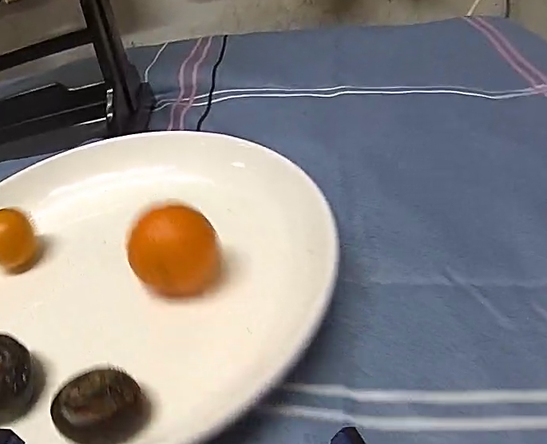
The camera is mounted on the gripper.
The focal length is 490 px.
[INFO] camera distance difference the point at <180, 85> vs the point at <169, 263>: 0.245 m.
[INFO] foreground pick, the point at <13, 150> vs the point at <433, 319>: The point at <433, 319>.
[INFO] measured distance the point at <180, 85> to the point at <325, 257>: 0.318 m.
